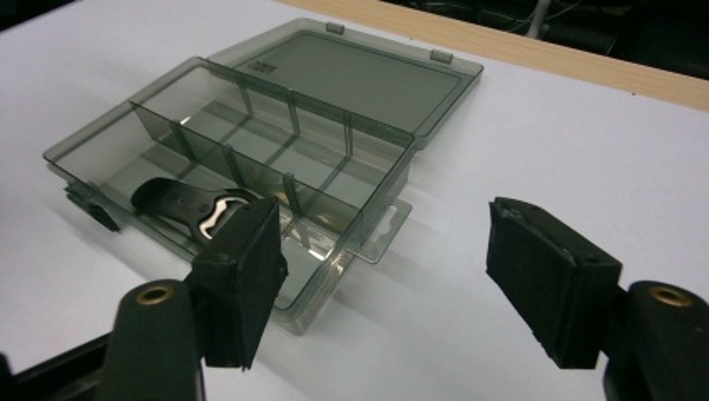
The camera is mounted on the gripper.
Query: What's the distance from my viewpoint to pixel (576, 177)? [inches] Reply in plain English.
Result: It's roughly 9.7 in from the lens.
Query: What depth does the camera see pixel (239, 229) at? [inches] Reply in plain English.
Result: About 3.2 in from the camera.
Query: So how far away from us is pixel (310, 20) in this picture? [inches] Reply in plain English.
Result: 15.1 in or so.
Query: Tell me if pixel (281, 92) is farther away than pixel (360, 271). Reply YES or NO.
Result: YES.
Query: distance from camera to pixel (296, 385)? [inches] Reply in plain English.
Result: Somewhere near 6.9 in.
